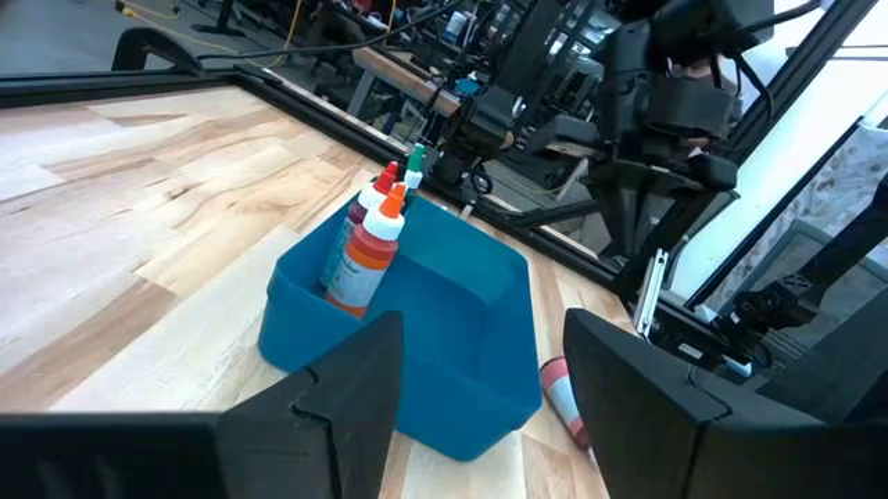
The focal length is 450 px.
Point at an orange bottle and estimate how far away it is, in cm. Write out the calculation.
Location: (371, 248)
Endpoints: (351, 235), (393, 256)
Apparent size = sqrt((393 - 351)^2 + (256 - 235)^2) = 47 px
True size ≈ 3.4 cm
Depth = focal length * true size / apparent size = 450 * 3.4 / 47 = 32.6 cm
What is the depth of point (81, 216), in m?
0.31
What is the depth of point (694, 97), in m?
0.33
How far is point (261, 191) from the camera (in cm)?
46.8
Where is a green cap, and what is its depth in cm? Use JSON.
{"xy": [418, 154], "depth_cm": 43.8}
